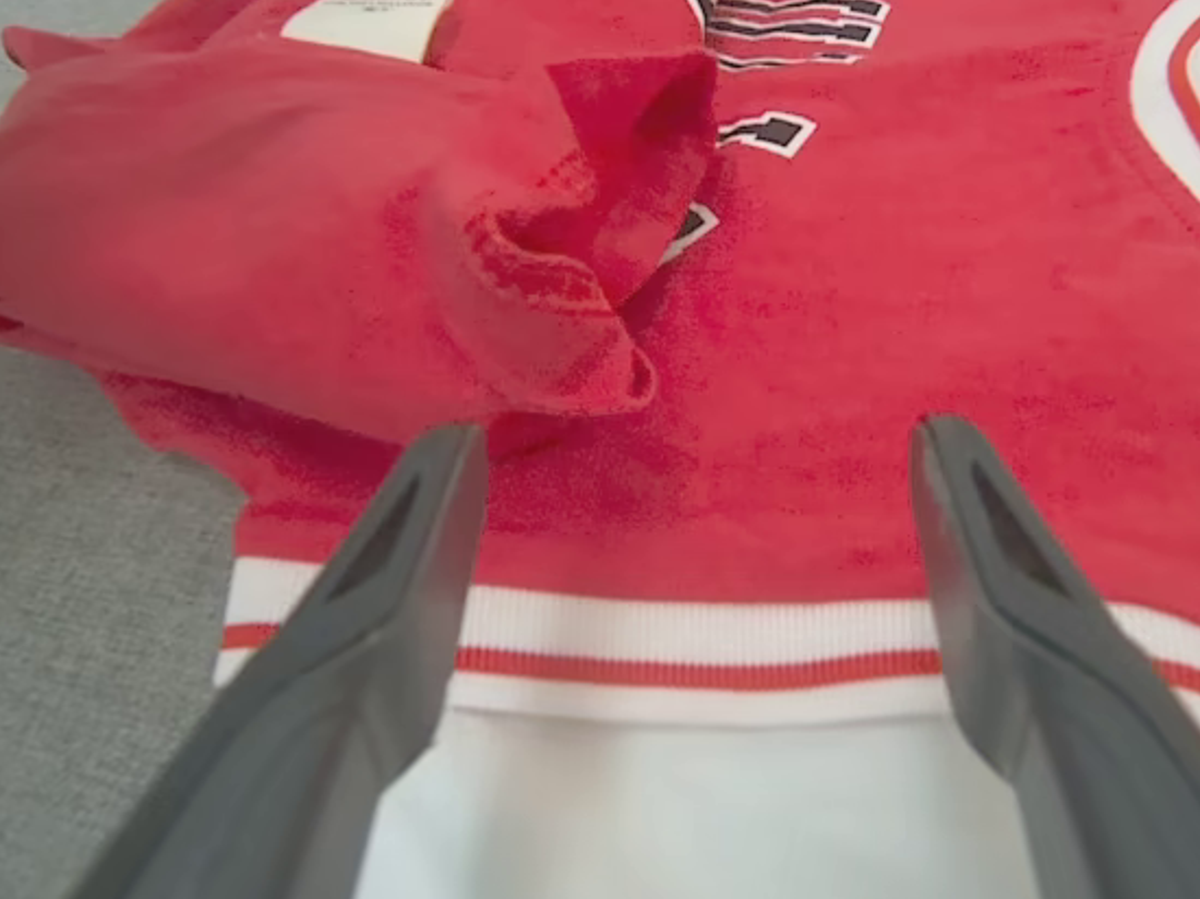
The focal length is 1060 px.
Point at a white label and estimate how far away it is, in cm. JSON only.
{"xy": [369, 18], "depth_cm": 20.8}
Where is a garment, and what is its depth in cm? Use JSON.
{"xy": [865, 132], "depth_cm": 21.4}
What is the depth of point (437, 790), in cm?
13.6
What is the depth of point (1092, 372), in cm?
15.9
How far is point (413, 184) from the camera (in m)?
0.149
